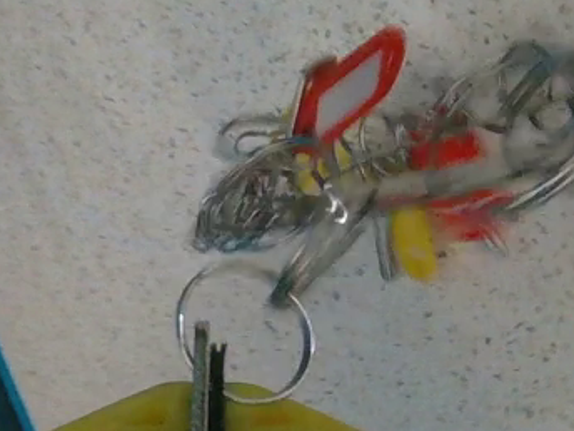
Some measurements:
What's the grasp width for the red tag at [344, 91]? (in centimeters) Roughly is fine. I'd say 2 cm.
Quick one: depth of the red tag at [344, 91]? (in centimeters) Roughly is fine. Looks like 25 cm.
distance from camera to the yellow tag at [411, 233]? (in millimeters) Roughly 247 mm from the viewpoint.
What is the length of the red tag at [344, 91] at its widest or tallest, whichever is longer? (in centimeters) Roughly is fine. I'd say 6 cm.
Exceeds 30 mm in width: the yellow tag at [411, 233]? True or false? false
